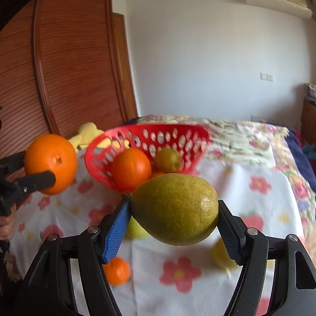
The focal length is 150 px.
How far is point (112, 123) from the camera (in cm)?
118.7
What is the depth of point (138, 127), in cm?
37.2
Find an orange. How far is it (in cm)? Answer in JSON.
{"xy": [51, 164], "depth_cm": 12.2}
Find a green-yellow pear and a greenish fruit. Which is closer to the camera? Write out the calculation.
Green-yellow pear: pixel (176, 209), depth ≈ 9.1 cm
Greenish fruit: pixel (168, 159), depth ≈ 30.3 cm
Depths: 9.1 < 30.3
Answer: green-yellow pear
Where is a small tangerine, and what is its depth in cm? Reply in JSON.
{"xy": [117, 271], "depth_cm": 13.9}
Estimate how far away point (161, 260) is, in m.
0.181
